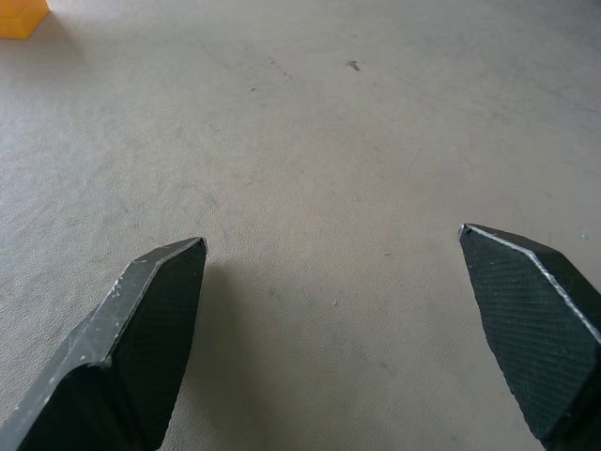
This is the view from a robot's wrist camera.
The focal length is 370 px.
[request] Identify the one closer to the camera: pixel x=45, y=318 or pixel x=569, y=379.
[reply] Pixel x=569, y=379.
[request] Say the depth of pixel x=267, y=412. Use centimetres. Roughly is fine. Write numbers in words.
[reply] Eight centimetres.
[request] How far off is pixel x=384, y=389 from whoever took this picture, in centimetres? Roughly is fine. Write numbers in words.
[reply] Nine centimetres.
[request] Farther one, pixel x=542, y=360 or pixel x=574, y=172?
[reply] Pixel x=574, y=172.
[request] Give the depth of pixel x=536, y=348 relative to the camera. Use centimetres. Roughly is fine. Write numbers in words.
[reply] Seven centimetres.
